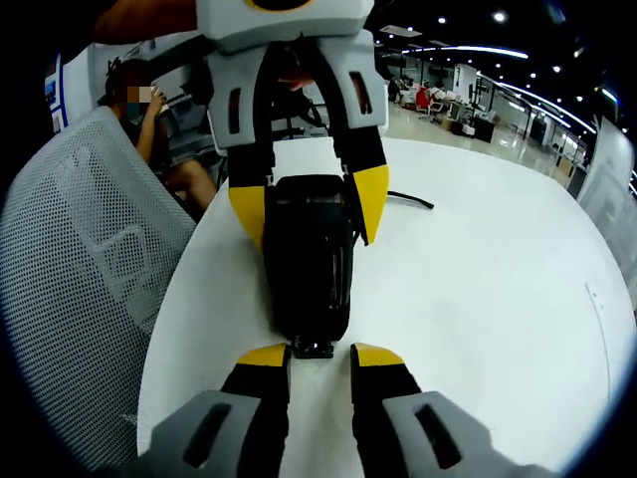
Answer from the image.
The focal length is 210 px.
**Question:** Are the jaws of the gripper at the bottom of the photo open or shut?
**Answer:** Slightly open

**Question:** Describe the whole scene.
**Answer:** A gray and black gripper with yellow tips reaches in from the top and holds a black object over a white table, while a similar gripper points at it from the bottom. A mesh-backed chair and a seated person with a blurred face are on the left. Behind the table is a large room with ceiling lights, desks and a red chair.

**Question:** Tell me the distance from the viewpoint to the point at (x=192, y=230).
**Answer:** Around 22.7 cm.

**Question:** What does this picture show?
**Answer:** Two grippers with yellow-tipped jaws are at a black object on a white table in a large indoor room.

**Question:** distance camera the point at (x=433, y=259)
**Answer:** Maybe 17.6 cm.

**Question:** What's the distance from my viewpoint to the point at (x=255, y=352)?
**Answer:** Estimated at 9.0 cm.

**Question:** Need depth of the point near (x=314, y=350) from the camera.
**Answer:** Its depth is about 11.6 cm.

